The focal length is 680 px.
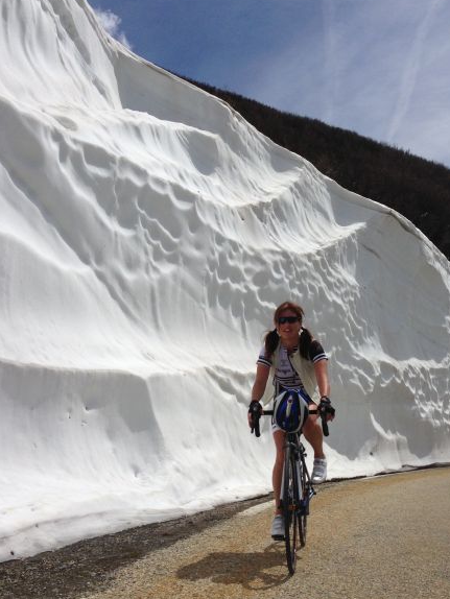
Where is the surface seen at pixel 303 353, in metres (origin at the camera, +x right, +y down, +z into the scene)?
(0.52, 0.36, 4.55)

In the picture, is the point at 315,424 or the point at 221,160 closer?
the point at 315,424

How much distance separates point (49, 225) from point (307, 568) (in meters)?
4.56

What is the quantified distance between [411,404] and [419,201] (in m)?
16.0

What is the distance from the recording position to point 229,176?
11.3 metres

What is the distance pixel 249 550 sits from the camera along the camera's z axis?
419 centimetres

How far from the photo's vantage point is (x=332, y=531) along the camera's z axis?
15.6ft

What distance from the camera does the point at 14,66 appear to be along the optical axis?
7828mm

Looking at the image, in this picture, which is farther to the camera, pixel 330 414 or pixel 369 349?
pixel 369 349

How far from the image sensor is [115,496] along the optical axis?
533cm

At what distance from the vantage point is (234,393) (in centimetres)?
830

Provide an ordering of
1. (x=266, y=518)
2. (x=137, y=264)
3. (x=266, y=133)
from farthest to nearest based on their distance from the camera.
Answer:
(x=266, y=133), (x=137, y=264), (x=266, y=518)

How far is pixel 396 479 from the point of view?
8830 mm

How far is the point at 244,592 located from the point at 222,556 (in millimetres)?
731

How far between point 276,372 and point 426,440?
872 cm

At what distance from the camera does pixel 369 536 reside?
14.8 feet

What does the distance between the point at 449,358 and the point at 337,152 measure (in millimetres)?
15940

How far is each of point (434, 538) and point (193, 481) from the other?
264 cm

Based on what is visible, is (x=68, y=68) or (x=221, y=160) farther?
(x=221, y=160)

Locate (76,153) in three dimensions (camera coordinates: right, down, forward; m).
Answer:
(-1.70, -1.67, 7.89)

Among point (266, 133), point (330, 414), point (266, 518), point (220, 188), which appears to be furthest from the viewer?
point (266, 133)

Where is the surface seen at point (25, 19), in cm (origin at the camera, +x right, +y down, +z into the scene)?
(-241, -338, 837)

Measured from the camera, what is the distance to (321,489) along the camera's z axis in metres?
7.48
